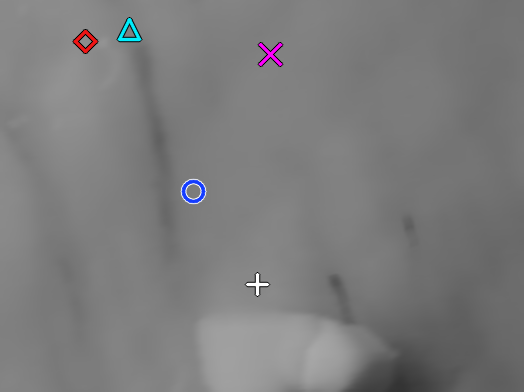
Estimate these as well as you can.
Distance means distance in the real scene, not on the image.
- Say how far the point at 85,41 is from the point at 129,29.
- Roughly 1.8 centimeters
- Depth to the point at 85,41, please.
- Roughly 30.8 centimeters
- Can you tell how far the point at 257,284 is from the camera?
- Roughly 29.4 centimeters
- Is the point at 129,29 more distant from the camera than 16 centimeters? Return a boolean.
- True
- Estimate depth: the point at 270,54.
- Roughly 29.6 centimeters
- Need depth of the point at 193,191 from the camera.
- Roughly 29.9 centimeters
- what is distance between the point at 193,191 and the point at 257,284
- Roughly 4.2 centimeters
